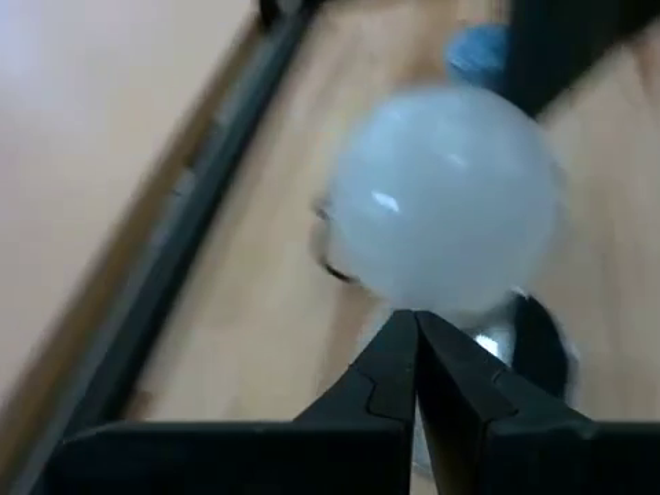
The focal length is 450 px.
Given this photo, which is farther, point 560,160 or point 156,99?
point 156,99

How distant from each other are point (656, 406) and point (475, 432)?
0.17 meters

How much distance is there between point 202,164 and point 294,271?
0.12 meters

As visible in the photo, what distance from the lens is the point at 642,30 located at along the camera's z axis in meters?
0.13

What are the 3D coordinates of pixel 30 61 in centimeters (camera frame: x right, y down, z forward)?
(-37.1, -23.2, 59.4)

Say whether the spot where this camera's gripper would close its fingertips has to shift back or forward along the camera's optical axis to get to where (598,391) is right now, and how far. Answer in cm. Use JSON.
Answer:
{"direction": "forward", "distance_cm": 7.7}

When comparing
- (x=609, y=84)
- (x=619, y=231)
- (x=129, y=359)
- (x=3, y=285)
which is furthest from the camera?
(x=3, y=285)

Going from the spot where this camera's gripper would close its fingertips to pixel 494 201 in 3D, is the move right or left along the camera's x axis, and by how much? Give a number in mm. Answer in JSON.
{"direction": "right", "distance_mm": 20}

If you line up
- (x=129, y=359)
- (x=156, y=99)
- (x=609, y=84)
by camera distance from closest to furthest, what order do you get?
(x=129, y=359), (x=609, y=84), (x=156, y=99)

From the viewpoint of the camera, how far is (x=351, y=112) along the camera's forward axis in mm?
358

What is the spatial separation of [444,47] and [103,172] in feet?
1.01

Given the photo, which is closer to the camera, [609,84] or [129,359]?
[129,359]

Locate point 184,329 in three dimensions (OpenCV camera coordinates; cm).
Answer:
(-8.5, 4.9, 27.4)

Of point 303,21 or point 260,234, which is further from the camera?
point 303,21

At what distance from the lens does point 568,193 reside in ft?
0.83

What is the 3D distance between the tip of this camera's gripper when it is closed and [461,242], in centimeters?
2.4

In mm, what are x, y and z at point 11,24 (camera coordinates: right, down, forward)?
(-468, -331, 709)

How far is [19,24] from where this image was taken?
70.0cm

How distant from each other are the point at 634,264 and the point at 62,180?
0.43m

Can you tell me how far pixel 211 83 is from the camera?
0.43m

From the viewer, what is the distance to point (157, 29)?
1.805ft

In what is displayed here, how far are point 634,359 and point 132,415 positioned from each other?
25.4cm

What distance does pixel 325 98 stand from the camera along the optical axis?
0.38 m

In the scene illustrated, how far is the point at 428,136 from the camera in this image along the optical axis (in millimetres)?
111

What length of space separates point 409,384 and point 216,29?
1.729ft

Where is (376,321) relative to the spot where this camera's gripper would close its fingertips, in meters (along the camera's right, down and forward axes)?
(0.004, 0.020, 0.132)

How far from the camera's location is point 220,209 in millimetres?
330
